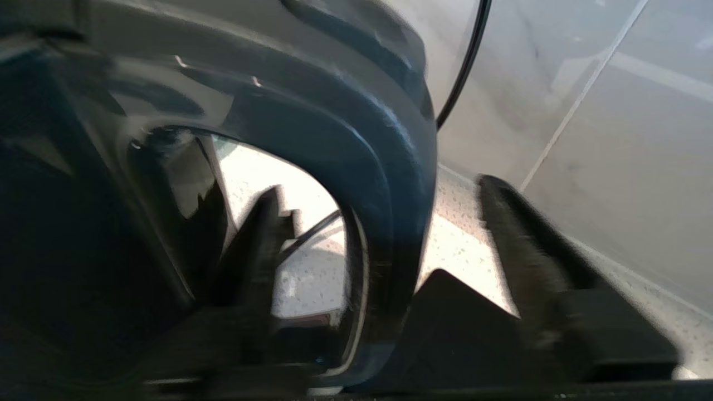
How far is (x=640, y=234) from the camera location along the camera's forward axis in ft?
0.81

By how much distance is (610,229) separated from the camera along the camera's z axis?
25.8cm

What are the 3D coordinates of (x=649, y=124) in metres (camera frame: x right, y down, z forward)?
(0.171, -0.046, 0.210)

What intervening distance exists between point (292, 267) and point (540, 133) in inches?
8.12

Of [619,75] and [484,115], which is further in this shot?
[484,115]

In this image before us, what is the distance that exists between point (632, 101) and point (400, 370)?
21.6 centimetres

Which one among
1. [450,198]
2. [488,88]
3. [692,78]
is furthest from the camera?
[450,198]

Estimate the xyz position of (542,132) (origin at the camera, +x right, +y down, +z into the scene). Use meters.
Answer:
(0.128, -0.049, 0.250)

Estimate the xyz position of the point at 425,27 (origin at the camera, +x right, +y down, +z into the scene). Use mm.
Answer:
(49, -127, 259)

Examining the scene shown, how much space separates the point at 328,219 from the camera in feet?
1.06

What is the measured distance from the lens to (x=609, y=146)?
0.751 feet

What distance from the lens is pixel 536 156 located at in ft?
0.86

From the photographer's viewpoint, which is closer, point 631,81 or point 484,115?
point 631,81

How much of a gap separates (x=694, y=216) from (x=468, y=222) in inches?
5.68

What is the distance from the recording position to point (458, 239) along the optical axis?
0.32 m

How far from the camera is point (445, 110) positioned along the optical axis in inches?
11.02

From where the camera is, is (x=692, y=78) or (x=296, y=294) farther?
(x=296, y=294)

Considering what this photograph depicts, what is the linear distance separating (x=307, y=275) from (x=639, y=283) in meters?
0.25

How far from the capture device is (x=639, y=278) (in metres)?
0.27

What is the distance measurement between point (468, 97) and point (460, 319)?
16.5cm

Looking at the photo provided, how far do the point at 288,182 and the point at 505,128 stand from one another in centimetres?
19.5

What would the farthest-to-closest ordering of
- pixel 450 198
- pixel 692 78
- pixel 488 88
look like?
pixel 450 198 > pixel 488 88 > pixel 692 78

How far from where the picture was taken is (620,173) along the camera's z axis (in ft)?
0.77
